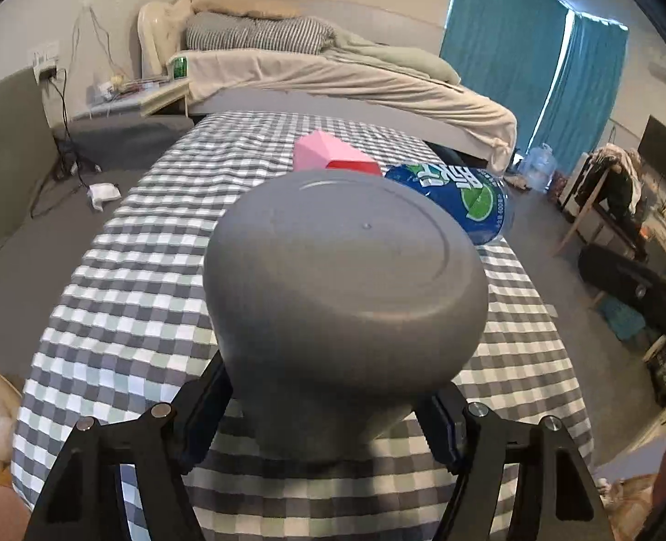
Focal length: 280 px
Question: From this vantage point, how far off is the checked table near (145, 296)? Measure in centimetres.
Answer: Roughly 14.7 centimetres from the viewpoint.

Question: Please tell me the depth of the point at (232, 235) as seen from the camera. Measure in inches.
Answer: Its depth is about 2.3 inches.

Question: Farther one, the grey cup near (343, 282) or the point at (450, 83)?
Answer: The more distant is the point at (450, 83).

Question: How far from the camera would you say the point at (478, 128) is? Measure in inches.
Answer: It's roughly 50.7 inches from the lens.

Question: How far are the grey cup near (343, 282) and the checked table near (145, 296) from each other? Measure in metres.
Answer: About 0.150 metres, straight-line.

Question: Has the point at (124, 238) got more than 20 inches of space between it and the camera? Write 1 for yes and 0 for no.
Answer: 0

